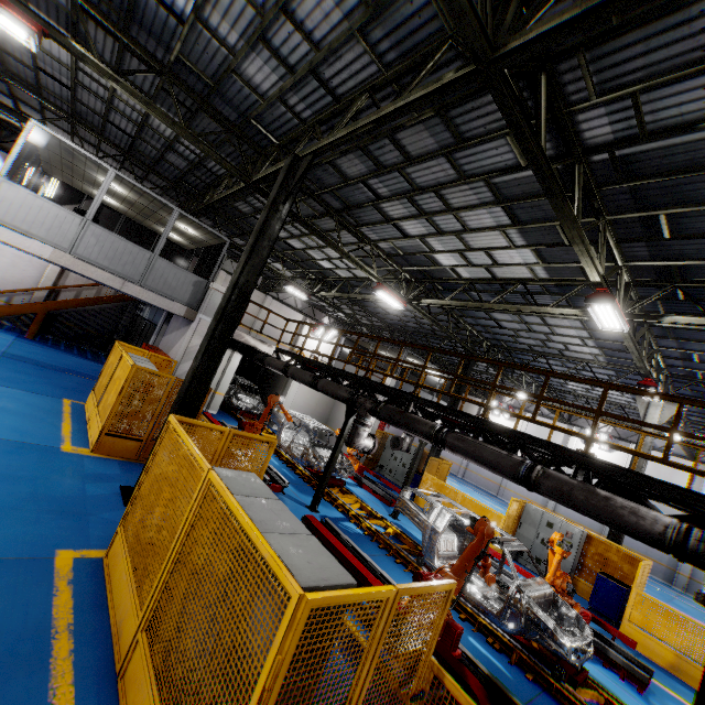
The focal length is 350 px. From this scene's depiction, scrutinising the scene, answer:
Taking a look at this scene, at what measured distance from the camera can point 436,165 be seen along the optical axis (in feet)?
26.7

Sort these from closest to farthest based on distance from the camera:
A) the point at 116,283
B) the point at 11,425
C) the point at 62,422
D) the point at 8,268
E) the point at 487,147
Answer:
1. the point at 487,147
2. the point at 11,425
3. the point at 62,422
4. the point at 116,283
5. the point at 8,268

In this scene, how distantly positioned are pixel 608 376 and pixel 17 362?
25.0 m

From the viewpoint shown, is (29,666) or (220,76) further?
(220,76)

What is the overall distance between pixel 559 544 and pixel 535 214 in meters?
8.29

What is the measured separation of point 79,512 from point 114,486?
1287 millimetres

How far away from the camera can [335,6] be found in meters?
5.62

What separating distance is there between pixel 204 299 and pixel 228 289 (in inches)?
251

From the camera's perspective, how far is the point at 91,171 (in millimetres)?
11836

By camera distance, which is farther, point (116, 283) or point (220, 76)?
point (116, 283)

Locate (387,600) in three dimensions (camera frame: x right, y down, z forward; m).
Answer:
(0.29, 2.06, 2.92)

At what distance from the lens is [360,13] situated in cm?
558

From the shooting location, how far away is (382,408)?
9.08 metres

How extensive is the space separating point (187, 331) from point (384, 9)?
1136cm

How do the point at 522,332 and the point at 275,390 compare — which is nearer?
the point at 522,332

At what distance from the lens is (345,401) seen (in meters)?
10.2

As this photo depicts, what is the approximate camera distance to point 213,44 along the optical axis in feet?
24.1

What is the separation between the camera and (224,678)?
275 cm

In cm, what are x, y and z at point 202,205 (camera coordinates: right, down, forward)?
(-596, -582, 1396)

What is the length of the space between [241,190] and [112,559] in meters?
9.76

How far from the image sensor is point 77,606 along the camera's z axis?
167 inches

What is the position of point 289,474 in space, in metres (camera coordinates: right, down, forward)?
(-2.32, 4.45, 12.89)

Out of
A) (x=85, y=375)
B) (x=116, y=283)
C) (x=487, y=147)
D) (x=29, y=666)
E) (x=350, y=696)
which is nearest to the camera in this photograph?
(x=350, y=696)
